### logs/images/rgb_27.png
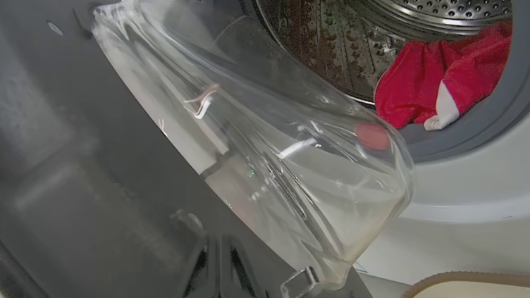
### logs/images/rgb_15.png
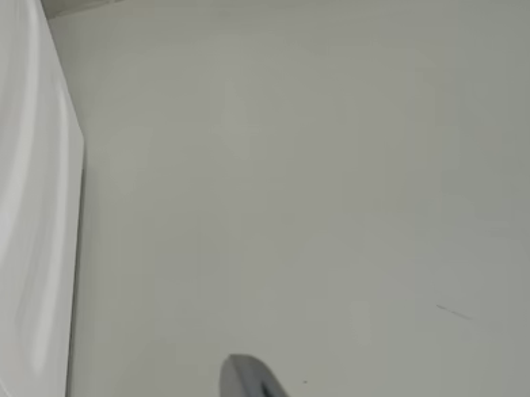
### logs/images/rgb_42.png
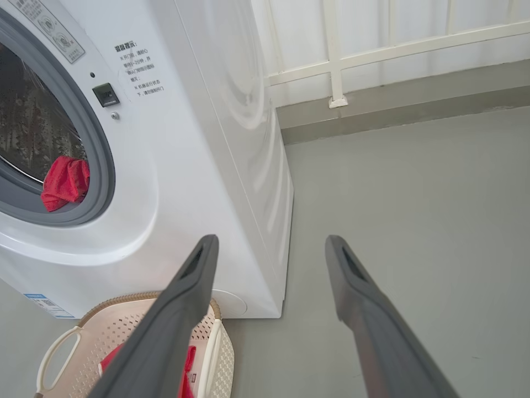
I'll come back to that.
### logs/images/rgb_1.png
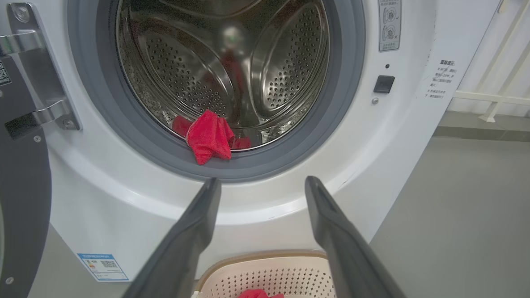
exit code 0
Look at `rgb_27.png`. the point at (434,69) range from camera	419 mm
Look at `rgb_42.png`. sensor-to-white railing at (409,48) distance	928 mm
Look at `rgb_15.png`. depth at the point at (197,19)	826 mm
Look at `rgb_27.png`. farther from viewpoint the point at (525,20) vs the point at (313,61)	the point at (313,61)
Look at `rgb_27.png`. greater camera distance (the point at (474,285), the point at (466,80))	the point at (474,285)
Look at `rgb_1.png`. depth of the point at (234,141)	369 mm
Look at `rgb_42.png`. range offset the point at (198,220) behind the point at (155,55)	124 mm
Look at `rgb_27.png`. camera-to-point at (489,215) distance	374 mm
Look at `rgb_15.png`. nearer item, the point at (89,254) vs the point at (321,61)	the point at (89,254)
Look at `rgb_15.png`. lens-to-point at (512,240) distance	537 mm
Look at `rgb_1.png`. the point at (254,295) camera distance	399 mm
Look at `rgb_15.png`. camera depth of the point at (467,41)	719 mm
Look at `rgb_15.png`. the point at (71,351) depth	490 mm
